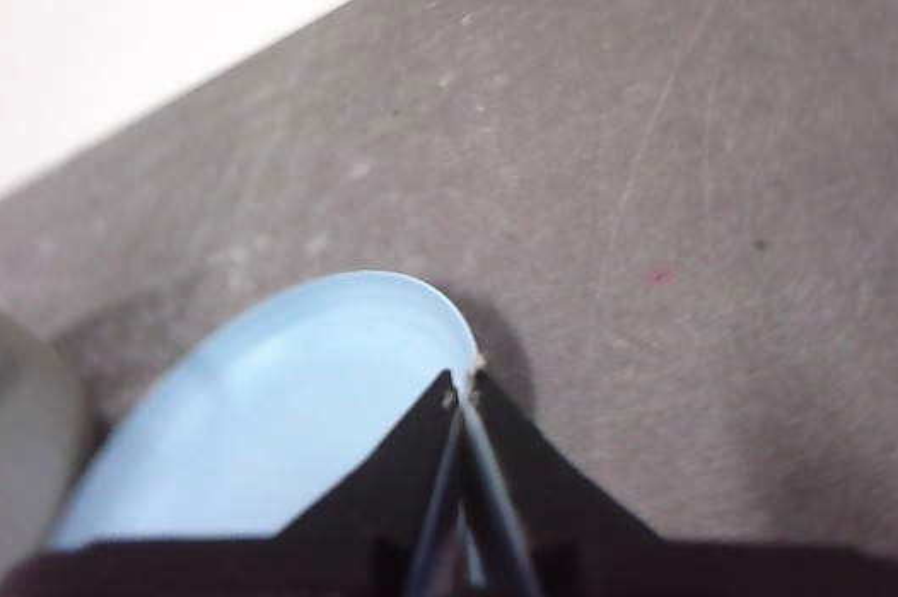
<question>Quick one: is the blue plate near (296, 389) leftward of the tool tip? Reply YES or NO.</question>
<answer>YES</answer>
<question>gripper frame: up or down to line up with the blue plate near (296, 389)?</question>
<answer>down</answer>
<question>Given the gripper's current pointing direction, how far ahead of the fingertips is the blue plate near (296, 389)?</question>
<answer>0.182 metres</answer>
